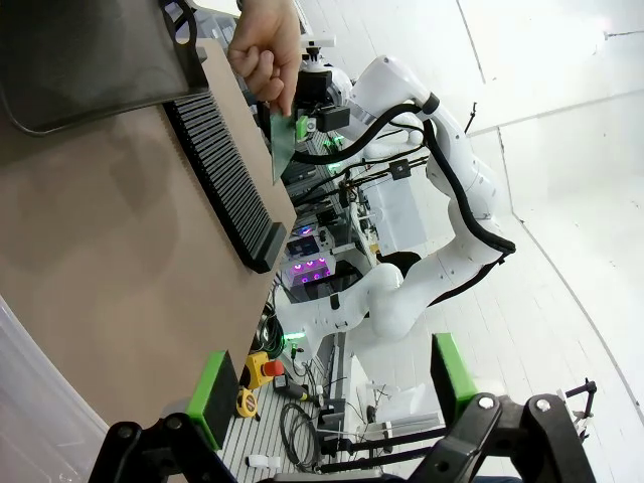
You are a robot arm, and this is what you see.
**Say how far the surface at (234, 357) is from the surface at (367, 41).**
152.9 inches

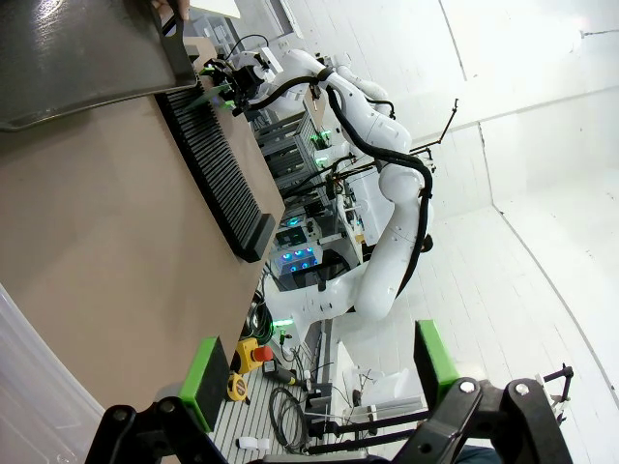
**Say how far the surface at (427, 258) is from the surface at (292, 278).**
78.0 inches

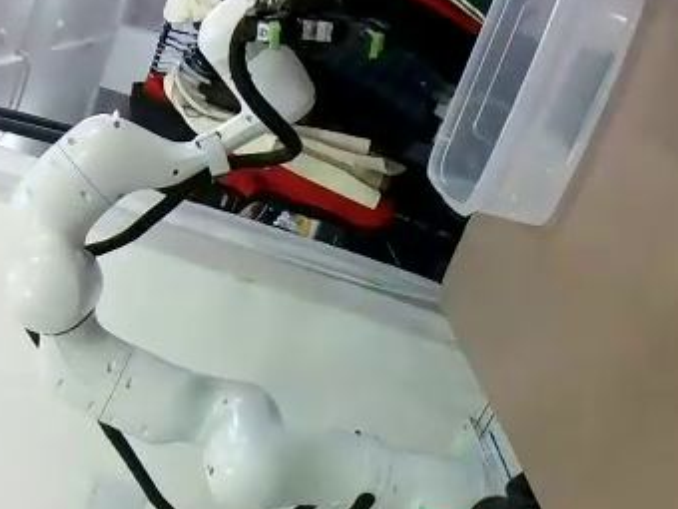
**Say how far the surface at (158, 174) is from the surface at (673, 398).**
25.2 inches

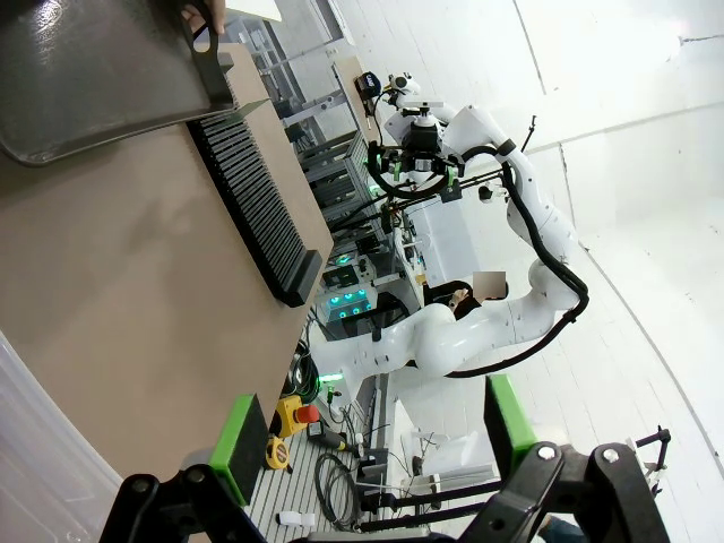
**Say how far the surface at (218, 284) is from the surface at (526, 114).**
162.1 inches

